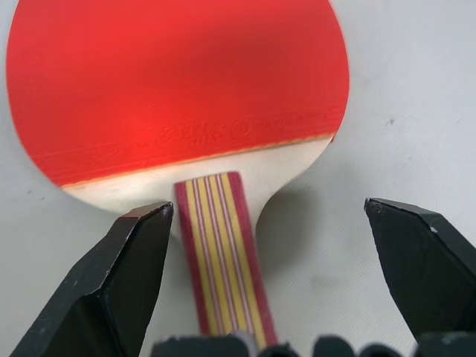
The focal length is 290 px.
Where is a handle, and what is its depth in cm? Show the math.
Position in the image: (224, 260)
Endpoints: (191, 271), (256, 256)
Size in pixels = sqrt((256 - 191)^2 + (271 - 256)^2) = 67 px
Actual size ≈ 2.5 cm
Depth = focal length * actual size / size in pixels = 290 * 2.5 / 67 = 10.8 cm
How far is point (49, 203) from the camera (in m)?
0.12
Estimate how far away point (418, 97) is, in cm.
14.3
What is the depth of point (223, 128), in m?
0.11
